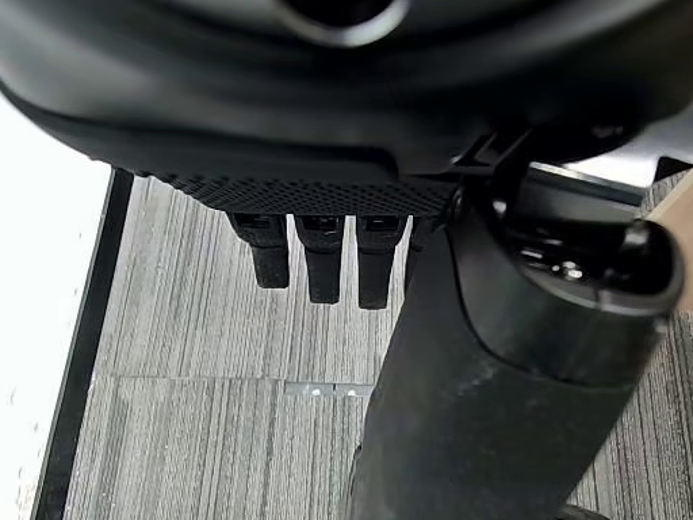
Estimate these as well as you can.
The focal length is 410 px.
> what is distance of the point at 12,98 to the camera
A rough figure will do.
6cm.
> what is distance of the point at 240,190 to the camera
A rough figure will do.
8cm.
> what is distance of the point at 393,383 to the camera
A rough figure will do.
8cm.
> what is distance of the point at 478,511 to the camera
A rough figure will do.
7cm.
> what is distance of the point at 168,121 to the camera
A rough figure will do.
6cm.
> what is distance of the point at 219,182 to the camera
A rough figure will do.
7cm.
